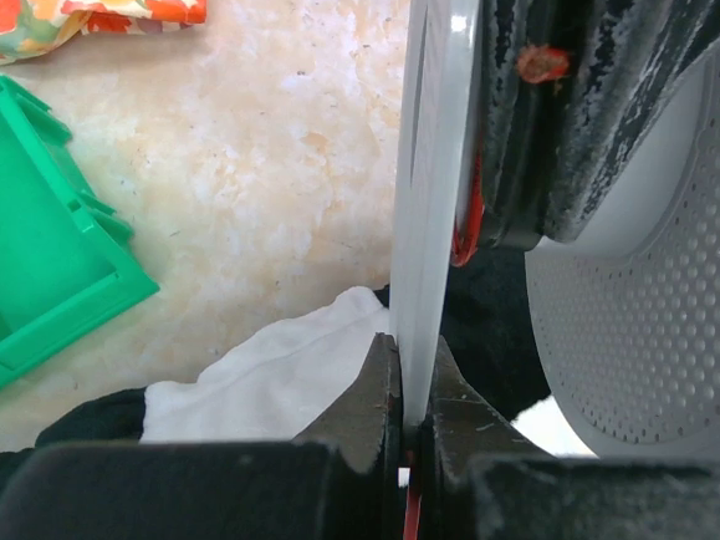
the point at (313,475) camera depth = 3 centimeters
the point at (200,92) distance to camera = 43 centimeters
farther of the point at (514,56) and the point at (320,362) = The point at (320,362)
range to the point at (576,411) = 16 centimeters
